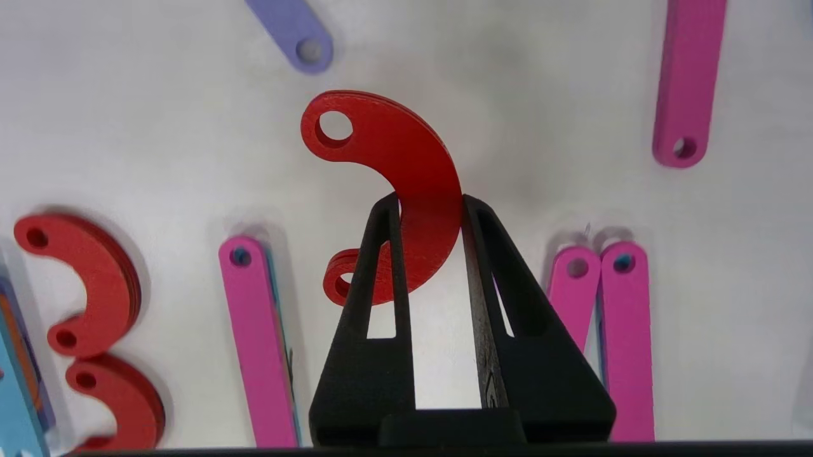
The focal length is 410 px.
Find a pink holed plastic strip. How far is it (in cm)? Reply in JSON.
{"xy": [244, 262], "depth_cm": 18.4}
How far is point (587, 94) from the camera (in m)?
0.167
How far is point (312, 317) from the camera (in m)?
0.195
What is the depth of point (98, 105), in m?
0.172
